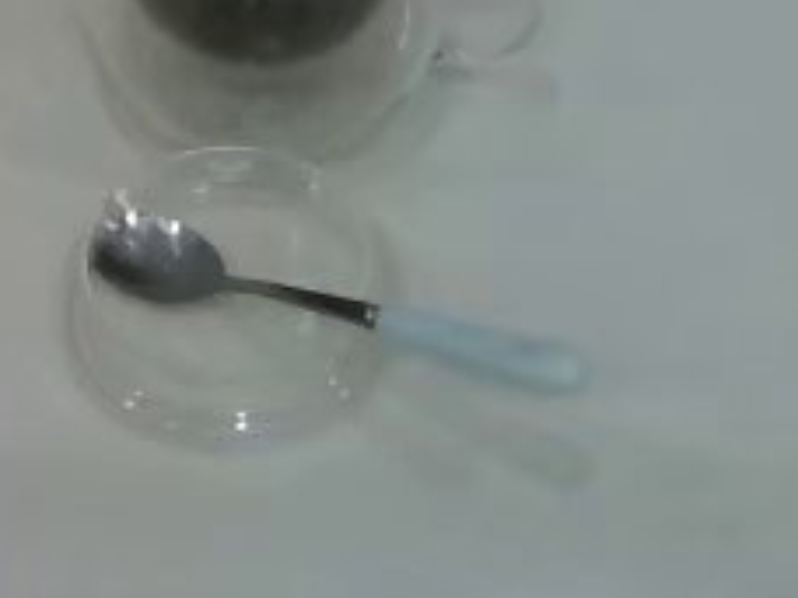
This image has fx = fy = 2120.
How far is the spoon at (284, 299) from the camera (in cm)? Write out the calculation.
Physical size ≈ 13.2 cm
Edges: (96, 238), (565, 391)
Apparent size = √((565 - 96)² + (391 - 238)²) = 493 px
Depth = focal length · physical size / apparent size = 2120 · 13.2 / 493 = 56.8 cm
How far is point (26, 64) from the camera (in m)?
0.60
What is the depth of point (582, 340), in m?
0.56
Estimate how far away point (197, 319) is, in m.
0.56
